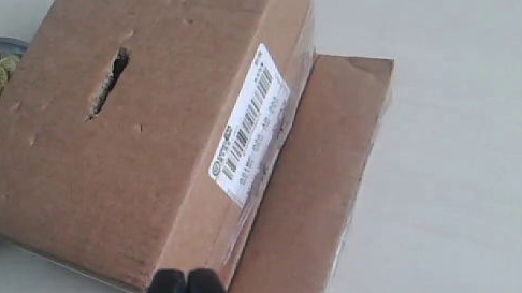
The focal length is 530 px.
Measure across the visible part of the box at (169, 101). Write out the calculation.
Real span ≈ 15.7 cm
Opposite edges: (29, 47), (281, 145)
Span in the image = √((281 - 29)² + (145 - 47)²) = 270 px
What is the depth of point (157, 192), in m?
0.24
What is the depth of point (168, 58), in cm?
27.3
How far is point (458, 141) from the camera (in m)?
0.32
